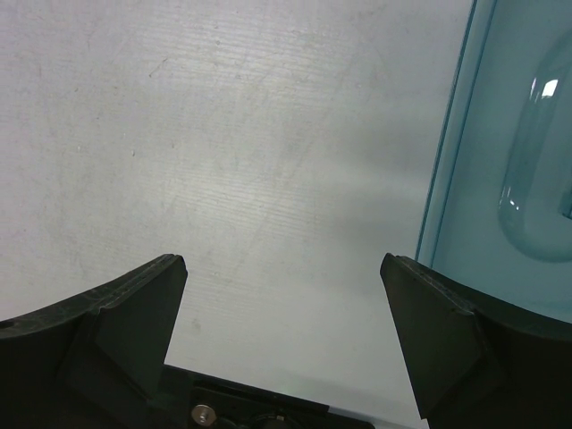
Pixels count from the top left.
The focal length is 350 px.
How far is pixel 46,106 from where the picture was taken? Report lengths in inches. About 12.2 inches
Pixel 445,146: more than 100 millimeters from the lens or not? Yes
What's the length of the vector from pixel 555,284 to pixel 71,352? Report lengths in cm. About 34.3 centimeters
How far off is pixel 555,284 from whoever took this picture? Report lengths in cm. About 28.6 centimeters
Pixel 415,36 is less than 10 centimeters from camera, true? No
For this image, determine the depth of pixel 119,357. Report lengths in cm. About 9.4 centimeters
